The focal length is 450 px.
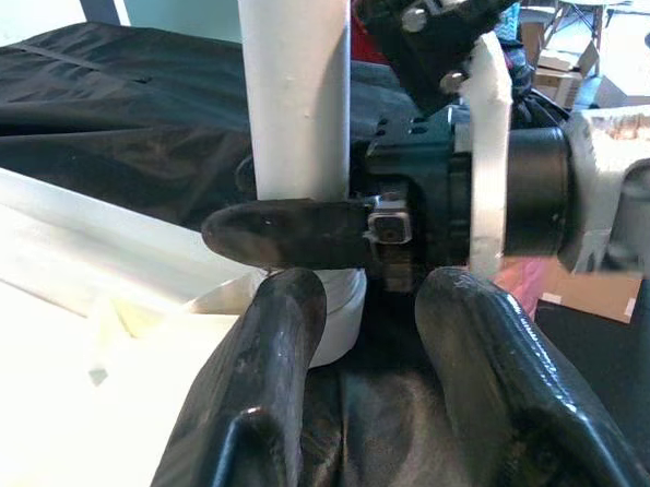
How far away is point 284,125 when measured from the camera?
0.441ft

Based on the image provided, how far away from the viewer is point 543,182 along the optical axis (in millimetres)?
130

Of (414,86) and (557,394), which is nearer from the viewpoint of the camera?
(557,394)

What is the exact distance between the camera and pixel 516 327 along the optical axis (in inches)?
2.61

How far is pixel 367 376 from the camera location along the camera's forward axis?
0.180 meters

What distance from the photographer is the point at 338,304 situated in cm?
16.2

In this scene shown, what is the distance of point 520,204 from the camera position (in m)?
0.132

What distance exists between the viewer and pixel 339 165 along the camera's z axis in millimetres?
144

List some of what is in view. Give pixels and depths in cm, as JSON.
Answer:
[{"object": "leg", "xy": [296, 91], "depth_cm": 12.9}]

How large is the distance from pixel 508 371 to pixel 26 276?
251 mm

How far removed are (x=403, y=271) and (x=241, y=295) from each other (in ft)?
0.210

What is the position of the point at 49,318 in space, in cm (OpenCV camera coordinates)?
(-13.7, 3.7, 21.4)

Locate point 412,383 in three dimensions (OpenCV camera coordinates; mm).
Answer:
(36, 58, 178)

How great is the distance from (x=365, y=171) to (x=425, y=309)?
67mm

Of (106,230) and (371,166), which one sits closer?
(371,166)

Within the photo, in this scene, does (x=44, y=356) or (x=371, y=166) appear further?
(x=44, y=356)

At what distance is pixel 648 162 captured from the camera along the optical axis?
0.118 metres

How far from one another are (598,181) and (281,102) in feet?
0.314
